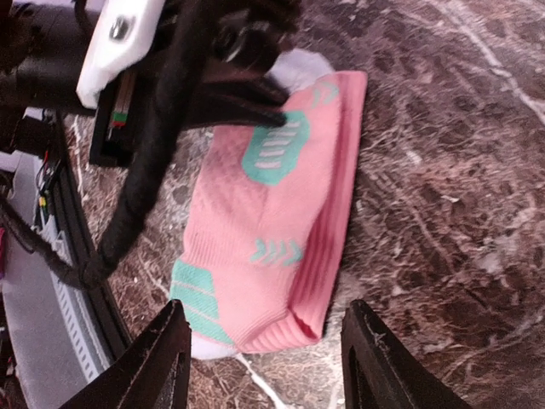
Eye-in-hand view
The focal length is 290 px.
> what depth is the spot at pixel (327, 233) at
0.149 m.
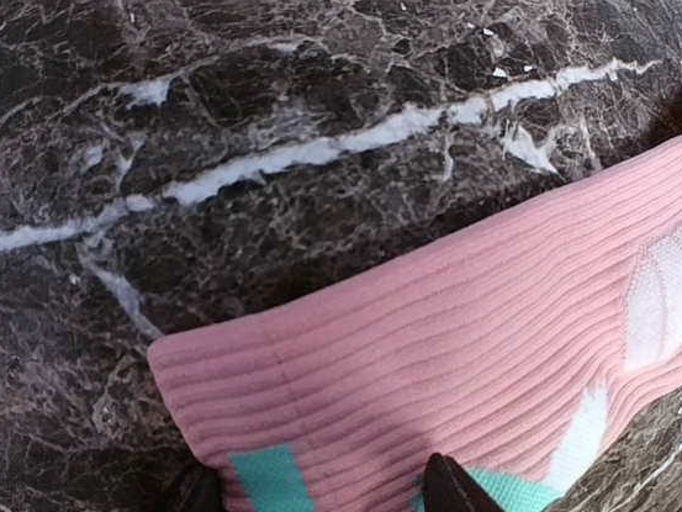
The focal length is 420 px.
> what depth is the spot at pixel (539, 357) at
0.101 m.
